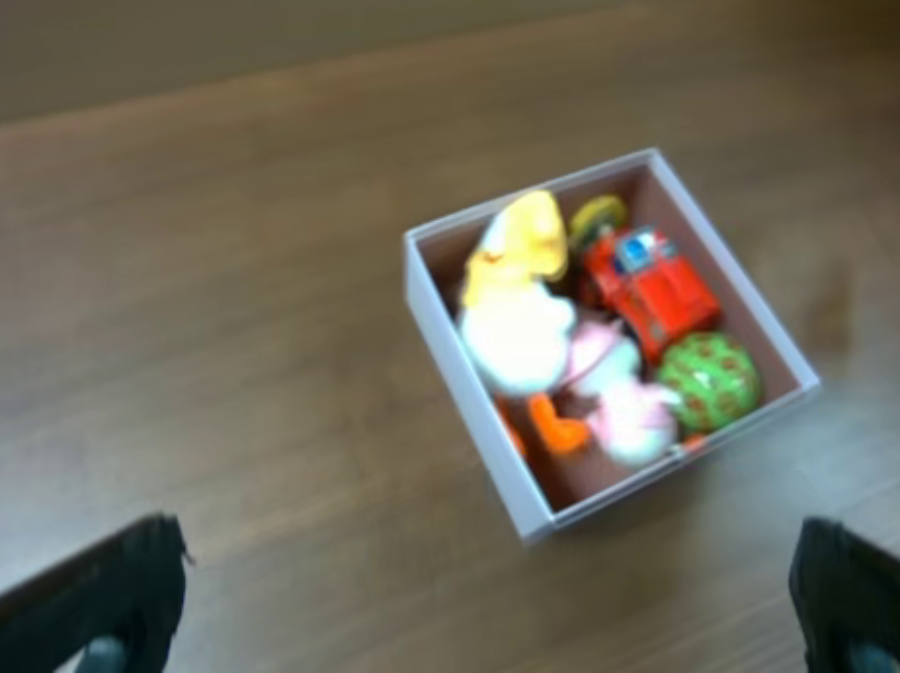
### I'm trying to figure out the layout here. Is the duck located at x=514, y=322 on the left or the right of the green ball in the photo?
left

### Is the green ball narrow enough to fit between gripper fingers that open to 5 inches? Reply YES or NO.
YES

